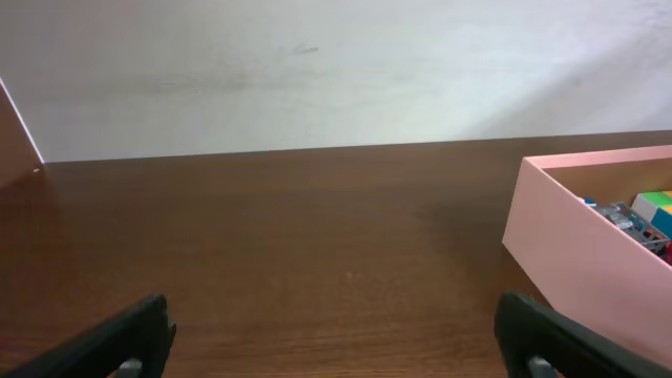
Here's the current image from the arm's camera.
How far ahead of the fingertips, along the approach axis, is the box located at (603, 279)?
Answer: 0.118 meters
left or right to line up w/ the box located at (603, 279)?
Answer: right
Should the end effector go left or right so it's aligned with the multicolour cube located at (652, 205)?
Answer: right
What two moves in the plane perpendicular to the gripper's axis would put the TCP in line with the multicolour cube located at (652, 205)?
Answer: right 0.313 meters and down 0.089 meters
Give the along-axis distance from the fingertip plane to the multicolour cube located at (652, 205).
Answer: 0.225 meters
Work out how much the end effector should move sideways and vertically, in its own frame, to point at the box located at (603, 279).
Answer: right 0.191 meters and down 0.092 meters
